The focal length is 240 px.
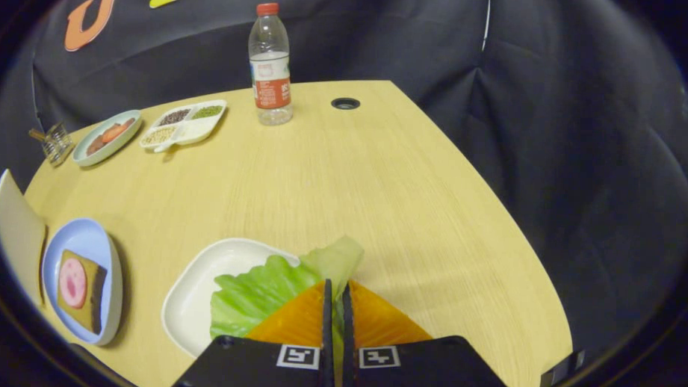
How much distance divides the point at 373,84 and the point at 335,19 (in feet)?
0.906

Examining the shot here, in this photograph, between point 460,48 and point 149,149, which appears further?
point 460,48

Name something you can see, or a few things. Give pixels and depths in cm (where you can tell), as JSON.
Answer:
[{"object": "blue plate", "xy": [87, 243]}, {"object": "white tray", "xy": [192, 291], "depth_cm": 17.1}, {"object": "leafy greens", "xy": [267, 288], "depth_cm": 15.0}]

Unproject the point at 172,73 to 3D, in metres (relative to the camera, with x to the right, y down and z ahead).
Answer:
(-0.533, -0.405, 0.498)

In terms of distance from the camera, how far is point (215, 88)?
0.591 m

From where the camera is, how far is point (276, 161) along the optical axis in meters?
0.322

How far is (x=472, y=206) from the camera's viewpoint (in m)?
0.260

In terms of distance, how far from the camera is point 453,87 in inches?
27.34

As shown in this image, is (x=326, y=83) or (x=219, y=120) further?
(x=326, y=83)

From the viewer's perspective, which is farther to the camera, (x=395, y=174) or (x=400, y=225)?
(x=395, y=174)

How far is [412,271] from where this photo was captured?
0.665 ft

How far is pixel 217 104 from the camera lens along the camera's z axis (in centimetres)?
43.0

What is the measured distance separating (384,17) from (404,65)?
0.201m

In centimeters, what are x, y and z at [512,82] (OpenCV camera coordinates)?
(49.5, -36.1, 49.7)

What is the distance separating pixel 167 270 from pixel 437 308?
0.854 ft

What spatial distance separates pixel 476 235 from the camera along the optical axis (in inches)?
9.03

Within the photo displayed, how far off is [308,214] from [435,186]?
0.516 feet

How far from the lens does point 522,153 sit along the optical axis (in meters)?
0.554
